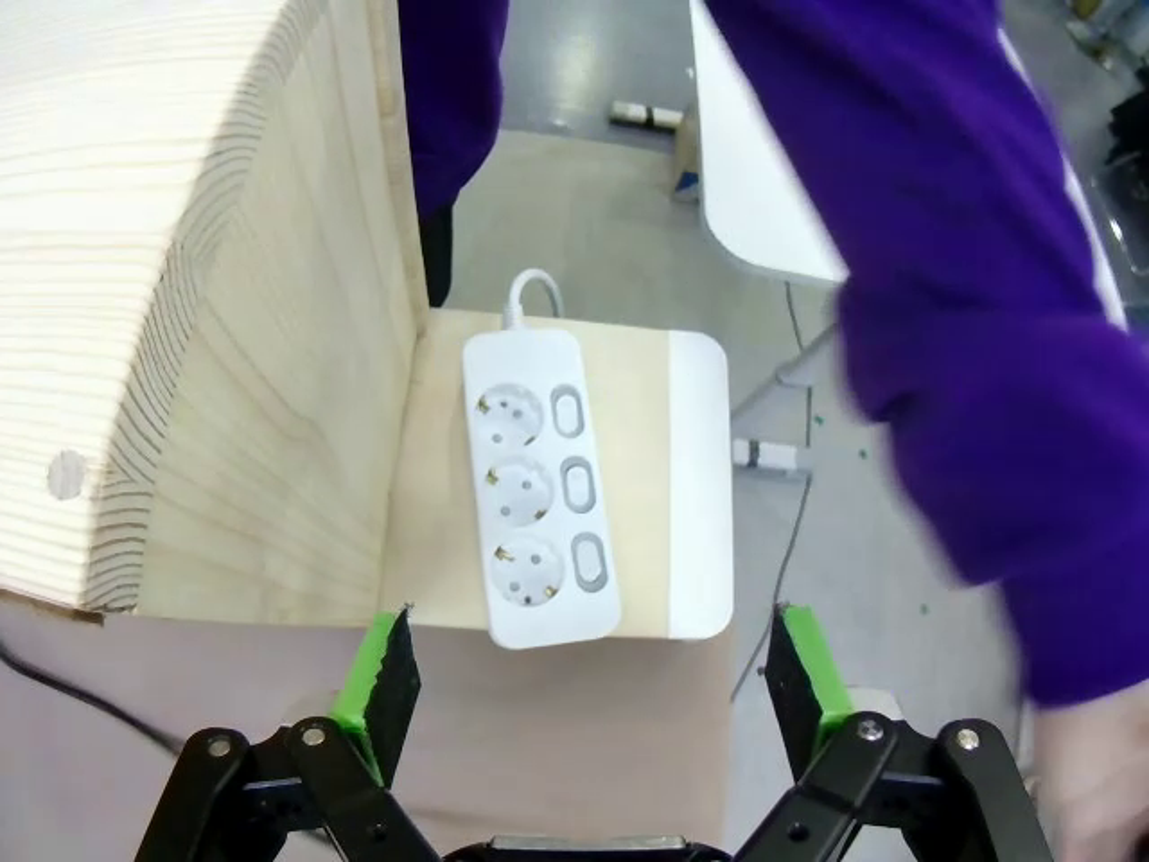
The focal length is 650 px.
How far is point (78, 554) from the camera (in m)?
0.08
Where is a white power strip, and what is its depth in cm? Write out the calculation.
Location: (544, 530)
Edges: (523, 329), (558, 643)
Span in pixels = √((558 − 523)² + (643 − 329)²) = 316 px
Actual span ≈ 17.7 cm
Depth = focal length × actual span / span in pixels = 650 × 17.7 / 316 = 36.4 cm
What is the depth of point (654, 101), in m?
1.83
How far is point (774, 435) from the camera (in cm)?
147.0
